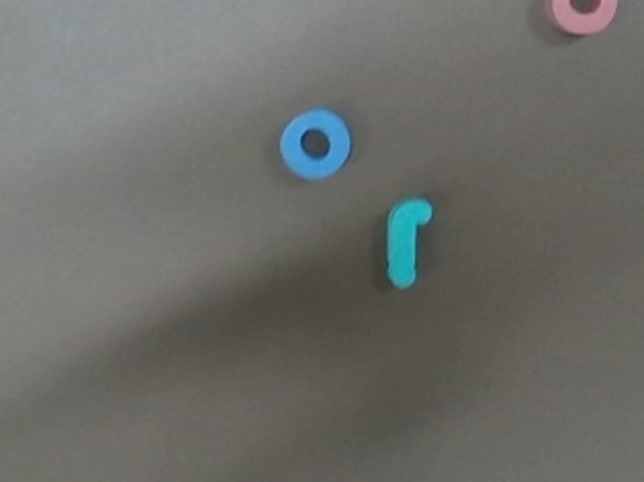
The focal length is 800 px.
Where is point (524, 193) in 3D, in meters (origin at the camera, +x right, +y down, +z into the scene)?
(0.077, -0.019, 0.304)

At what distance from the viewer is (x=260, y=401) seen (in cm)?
31.1

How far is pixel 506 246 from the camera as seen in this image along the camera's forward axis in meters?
0.308

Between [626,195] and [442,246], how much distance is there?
2.93 inches

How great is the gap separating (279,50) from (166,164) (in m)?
0.058

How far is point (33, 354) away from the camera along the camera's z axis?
29.5 centimetres

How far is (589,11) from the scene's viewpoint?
29.0 centimetres

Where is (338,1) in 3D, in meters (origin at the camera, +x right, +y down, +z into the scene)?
(0.006, -0.086, 0.278)

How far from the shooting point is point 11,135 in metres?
0.276

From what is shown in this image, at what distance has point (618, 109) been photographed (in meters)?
0.300

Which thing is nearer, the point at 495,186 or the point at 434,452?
the point at 495,186

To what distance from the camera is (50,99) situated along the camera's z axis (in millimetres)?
274

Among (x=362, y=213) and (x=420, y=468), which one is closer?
(x=362, y=213)

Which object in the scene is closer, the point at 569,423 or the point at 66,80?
the point at 66,80

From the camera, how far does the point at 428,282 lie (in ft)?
1.009

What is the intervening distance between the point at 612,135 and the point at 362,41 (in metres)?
0.102

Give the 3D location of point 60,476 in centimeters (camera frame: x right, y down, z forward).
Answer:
(-10.2, 9.2, 30.8)

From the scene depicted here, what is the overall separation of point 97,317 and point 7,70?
95mm

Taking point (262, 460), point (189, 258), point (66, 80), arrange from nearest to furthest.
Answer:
1. point (66, 80)
2. point (189, 258)
3. point (262, 460)

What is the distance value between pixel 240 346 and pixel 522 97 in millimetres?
142

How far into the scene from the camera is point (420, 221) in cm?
29.5

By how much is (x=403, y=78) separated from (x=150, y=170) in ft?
0.321

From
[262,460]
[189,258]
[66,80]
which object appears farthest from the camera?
[262,460]
